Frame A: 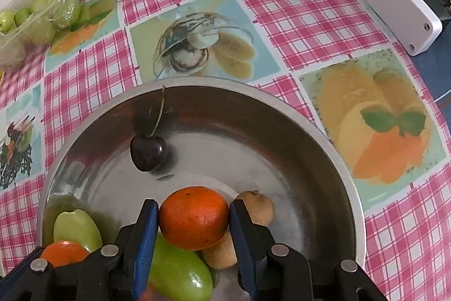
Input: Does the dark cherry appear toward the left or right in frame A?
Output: left
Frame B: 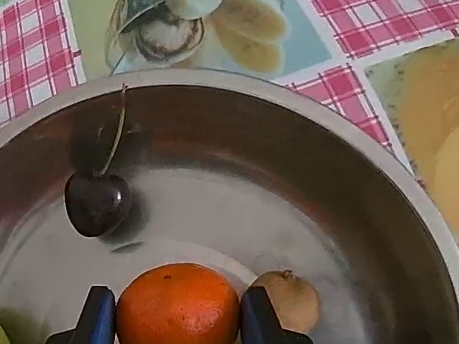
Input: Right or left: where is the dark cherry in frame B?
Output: left
